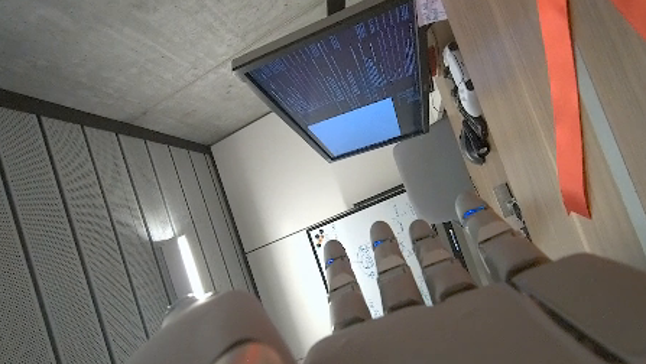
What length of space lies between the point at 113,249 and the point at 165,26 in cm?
96.6

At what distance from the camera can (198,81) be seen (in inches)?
73.69

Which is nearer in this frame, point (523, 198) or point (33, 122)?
point (523, 198)

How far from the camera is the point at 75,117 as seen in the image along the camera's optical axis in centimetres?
165.9

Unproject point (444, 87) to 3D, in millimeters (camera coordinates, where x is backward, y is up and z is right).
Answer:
(-1055, 267, 382)

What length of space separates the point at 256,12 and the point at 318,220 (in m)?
1.307

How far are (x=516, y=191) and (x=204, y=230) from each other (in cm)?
209.3

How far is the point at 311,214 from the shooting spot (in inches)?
95.33

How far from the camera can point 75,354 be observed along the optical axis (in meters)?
1.163

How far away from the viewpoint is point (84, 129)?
65.89 inches

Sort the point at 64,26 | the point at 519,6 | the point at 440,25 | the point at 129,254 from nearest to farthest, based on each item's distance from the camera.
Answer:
the point at 519,6 < the point at 440,25 < the point at 64,26 < the point at 129,254

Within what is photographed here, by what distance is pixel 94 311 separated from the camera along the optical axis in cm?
130.1

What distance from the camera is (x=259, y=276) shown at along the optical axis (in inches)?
97.91

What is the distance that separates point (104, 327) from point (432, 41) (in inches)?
63.67

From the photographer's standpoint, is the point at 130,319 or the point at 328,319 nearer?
the point at 130,319

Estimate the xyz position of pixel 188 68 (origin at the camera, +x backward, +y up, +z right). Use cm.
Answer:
(-174.7, 53.1, -70.2)

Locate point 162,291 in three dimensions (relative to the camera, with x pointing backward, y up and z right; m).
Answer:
(-1.664, -0.544, -0.866)

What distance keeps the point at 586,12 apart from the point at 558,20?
2.8cm

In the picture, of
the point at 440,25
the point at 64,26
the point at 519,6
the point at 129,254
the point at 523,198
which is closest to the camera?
the point at 519,6

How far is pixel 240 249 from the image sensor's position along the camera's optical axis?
2.531m

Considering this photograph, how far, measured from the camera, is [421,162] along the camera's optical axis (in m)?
1.650

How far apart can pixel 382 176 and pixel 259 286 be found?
4.061 ft

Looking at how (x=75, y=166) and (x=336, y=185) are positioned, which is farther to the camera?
(x=336, y=185)
